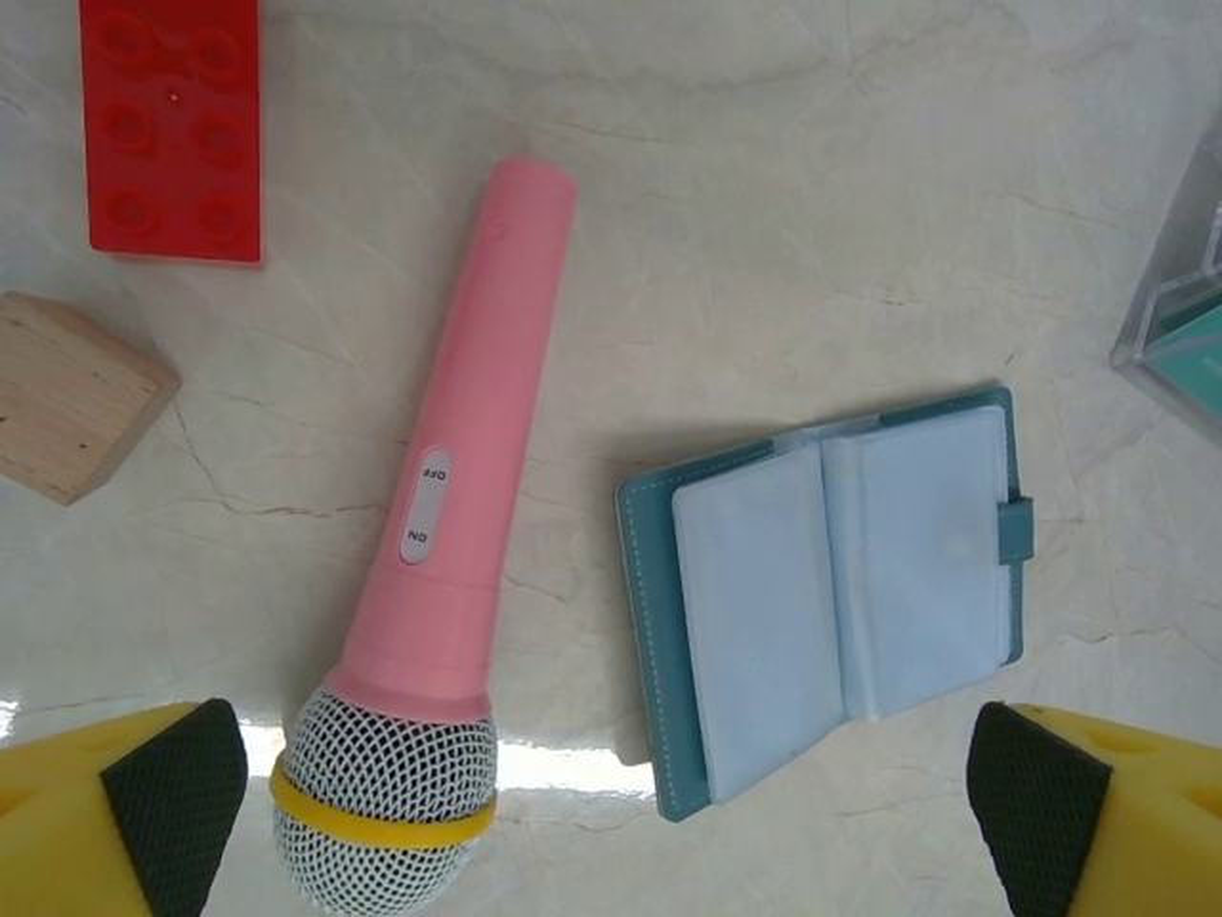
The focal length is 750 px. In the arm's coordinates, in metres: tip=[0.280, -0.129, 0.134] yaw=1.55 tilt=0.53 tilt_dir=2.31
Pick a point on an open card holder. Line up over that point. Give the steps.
Open card holder: pixel (831, 593)
Going straight down, the gripper lands at: (460, 584)
Gap right in the picture: about 0.121 m
Gap up in the picture: about -0.022 m
Picture right, in the arm's axes = (cos(yaw), sin(yaw)) = (cos(1.55), sin(1.55)) = (0.021, 1.000)
Picture up, in the arm's axes = (-sin(yaw), cos(yaw)) = (-1.000, 0.021)
Move = gap right * picture right + gap up * picture up = 0.121 * (0.021, 1.000) + (-0.022) * (-1.000, 0.021) = (0.025, 0.121) m
New position = tip + move = (0.280, -0.129) + (0.025, 0.121) = (0.305, -0.008) m
Length of the move = sqrt(0.025^2 + 0.121^2) = 0.124 m
Lined up before the move (within 0.02 m)? 0.124 >= 0.02, so no
